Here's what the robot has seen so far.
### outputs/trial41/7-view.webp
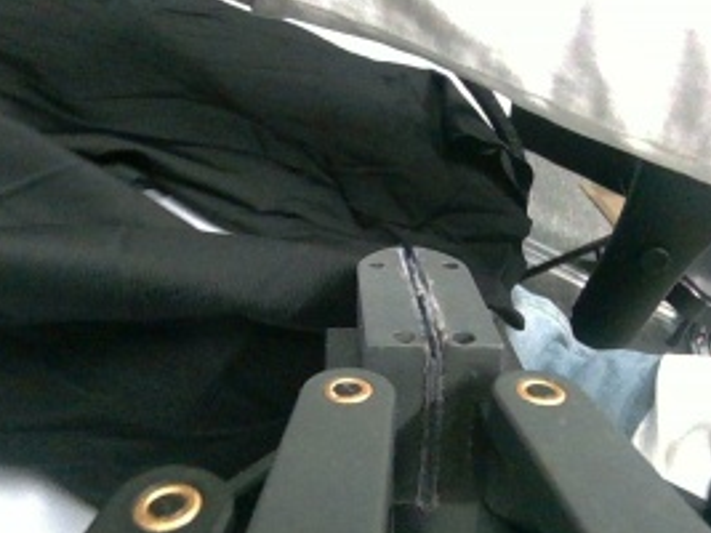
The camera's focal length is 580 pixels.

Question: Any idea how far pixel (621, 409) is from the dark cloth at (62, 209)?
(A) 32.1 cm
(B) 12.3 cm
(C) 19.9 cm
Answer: A

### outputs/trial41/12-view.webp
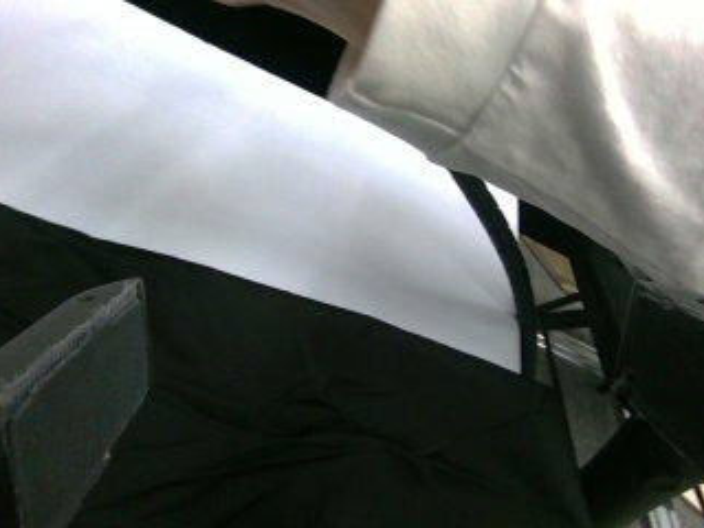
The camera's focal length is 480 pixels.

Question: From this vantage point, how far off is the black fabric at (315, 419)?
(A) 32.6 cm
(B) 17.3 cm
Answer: B

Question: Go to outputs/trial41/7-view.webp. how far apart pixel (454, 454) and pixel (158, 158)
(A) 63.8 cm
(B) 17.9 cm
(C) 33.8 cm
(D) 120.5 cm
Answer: B

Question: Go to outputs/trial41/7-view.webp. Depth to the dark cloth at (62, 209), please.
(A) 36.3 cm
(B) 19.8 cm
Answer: B

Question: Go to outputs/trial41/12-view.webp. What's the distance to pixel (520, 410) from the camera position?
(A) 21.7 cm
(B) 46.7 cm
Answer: A

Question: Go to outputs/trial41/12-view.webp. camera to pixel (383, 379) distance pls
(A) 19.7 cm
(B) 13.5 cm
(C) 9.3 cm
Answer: A

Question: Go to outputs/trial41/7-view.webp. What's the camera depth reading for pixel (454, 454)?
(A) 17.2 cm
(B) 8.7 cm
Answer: B

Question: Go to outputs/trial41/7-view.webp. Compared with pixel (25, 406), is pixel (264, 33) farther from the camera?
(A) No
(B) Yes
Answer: B

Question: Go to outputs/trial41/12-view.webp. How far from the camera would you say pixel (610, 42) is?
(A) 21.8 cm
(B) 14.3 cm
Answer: B

